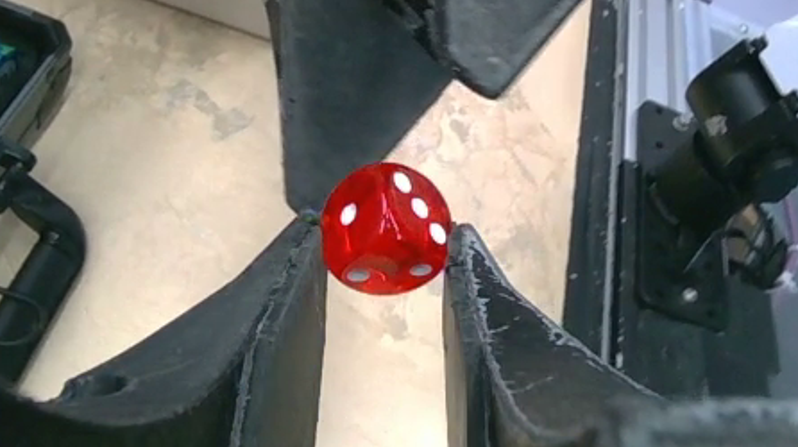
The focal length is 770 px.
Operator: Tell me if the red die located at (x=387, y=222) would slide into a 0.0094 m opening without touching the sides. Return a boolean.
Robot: false
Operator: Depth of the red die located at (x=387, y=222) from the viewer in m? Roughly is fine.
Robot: 0.13 m
